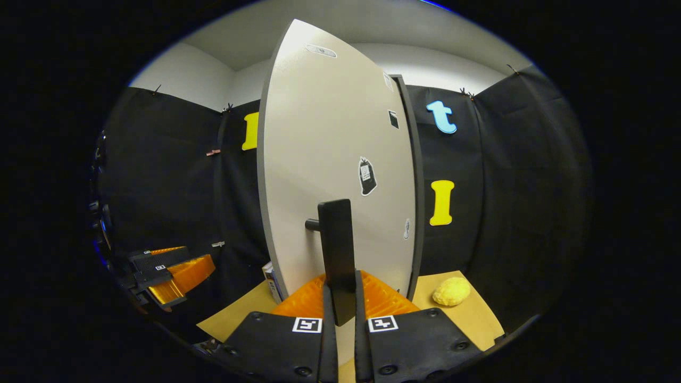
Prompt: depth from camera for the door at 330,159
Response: Around 6.0 inches

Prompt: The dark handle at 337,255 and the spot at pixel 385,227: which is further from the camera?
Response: The spot at pixel 385,227

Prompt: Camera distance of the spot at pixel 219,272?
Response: Around 32.7 inches

